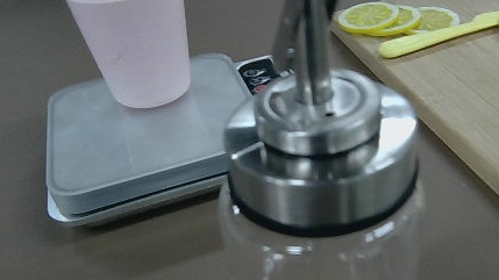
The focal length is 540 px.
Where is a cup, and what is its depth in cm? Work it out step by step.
Position in the image: (125, 6)
Endpoints: (85, 41), (185, 31)
Apparent size = sqrt((185 - 85)**2 + (41 - 31)**2) = 100 px
True size ~ 6.4 cm
Distance from the camera = focal length * true size / apparent size = 540 * 6.4 / 100 = 34.6 cm
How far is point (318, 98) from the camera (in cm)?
13.3
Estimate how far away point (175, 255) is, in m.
0.332
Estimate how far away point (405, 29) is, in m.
0.483
